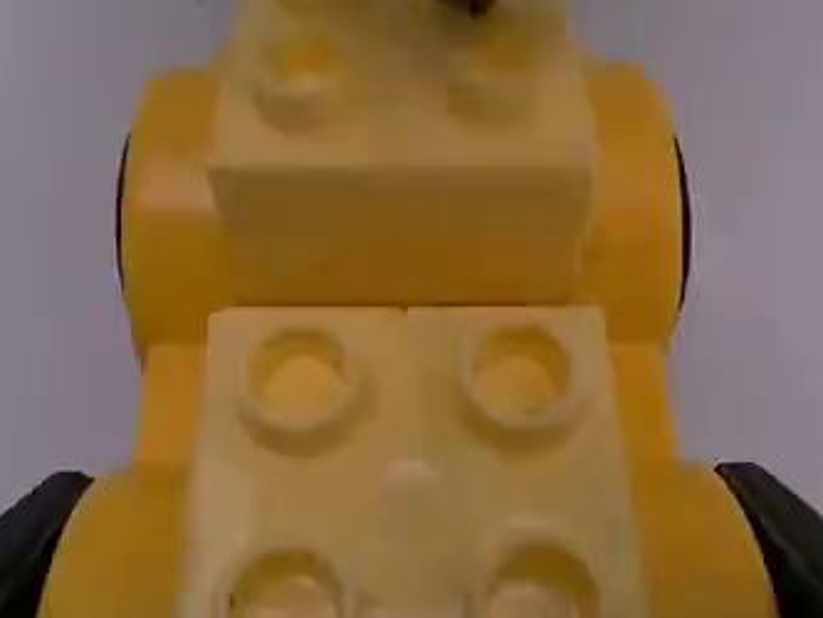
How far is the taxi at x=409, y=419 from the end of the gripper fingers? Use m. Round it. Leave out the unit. 0.03
